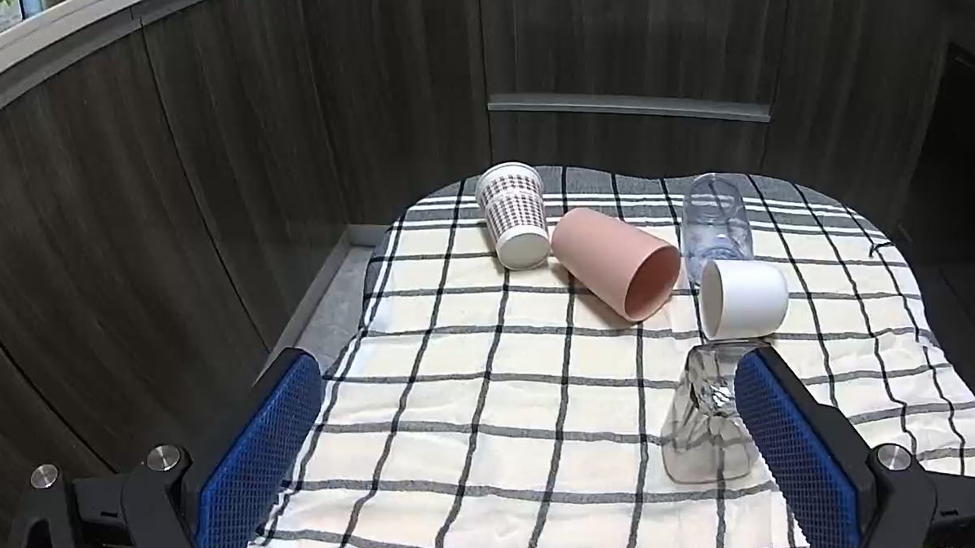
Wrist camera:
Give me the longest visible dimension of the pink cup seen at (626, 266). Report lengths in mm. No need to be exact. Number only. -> 123
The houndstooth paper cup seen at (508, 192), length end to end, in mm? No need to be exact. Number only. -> 113
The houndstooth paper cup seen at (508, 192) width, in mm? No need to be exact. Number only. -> 59
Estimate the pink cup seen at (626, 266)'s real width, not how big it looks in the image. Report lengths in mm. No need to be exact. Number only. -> 67
